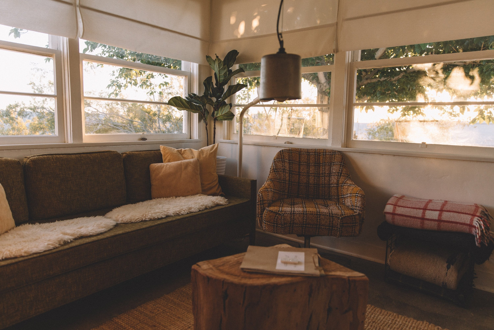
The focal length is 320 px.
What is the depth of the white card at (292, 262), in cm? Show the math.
Edge pixels: (277, 260), (304, 261)
Real span ≈ 12.5 cm
Span in pixels = √((304 - 277)² + (261 - 260)²) = 27 px
Distance from the camera = focal length · real span / span in pixels = 320 · 12.5 / 27 = 148.1 cm
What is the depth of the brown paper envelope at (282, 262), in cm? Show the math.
Edge pixels: (239, 266), (324, 272)
Real span ≈ 38.7 cm
Span in pixels = √((324 - 239)² + (272 - 266)²) = 85 px
Distance from the camera = focal length · real span / span in pixels = 320 · 38.7 / 85 = 145.7 cm
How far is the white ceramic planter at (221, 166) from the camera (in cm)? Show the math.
Edge pixels: (221, 156), (219, 174)
Real span ≈ 18.9 cm
Span in pixels = √((221 - 219)² + (174 - 156)²) = 18 px
Distance from the camera = focal length · real span / span in pixels = 320 · 18.9 / 18 = 336.0 cm
